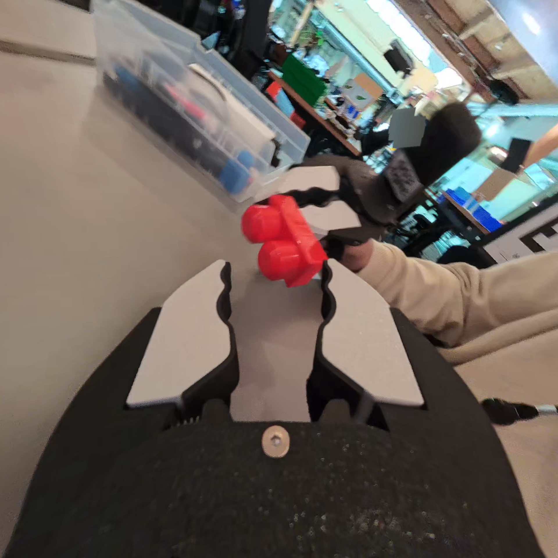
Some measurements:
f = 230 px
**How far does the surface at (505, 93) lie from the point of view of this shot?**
Approx. 102.4 in

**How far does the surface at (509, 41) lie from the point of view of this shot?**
Approx. 168.6 in

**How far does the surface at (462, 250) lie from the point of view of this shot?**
Approx. 78.2 in

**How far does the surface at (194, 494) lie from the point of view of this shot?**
Approx. 1.7 in

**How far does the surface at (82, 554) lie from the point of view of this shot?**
Approx. 1.4 in

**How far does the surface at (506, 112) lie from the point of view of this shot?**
Approx. 182.9 in

